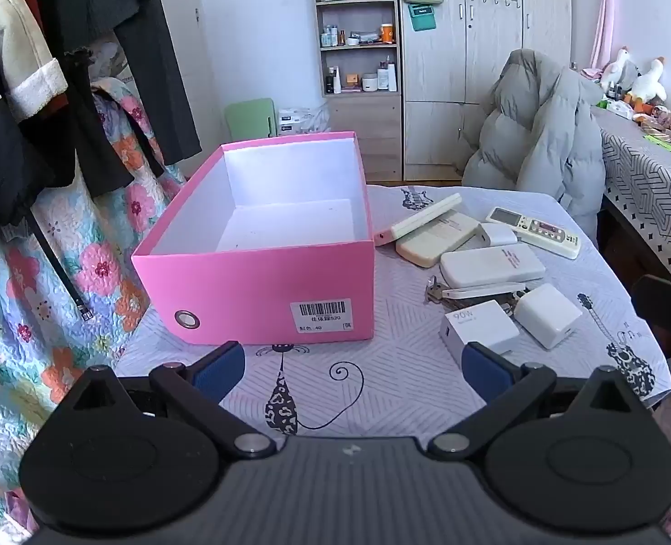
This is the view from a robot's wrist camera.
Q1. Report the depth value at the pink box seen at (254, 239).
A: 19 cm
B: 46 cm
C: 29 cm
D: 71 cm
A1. B

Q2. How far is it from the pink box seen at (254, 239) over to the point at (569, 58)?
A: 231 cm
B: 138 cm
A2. A

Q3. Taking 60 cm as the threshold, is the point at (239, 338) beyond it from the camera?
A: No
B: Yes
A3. A

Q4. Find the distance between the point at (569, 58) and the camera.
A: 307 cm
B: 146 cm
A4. B

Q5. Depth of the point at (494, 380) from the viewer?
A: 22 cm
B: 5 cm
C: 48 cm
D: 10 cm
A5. D

